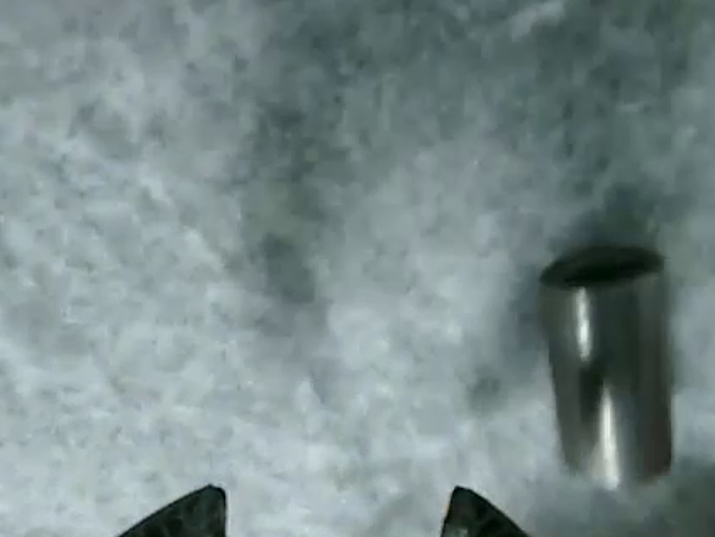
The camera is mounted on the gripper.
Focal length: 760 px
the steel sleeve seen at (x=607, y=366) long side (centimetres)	4
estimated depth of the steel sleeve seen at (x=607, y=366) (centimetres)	12
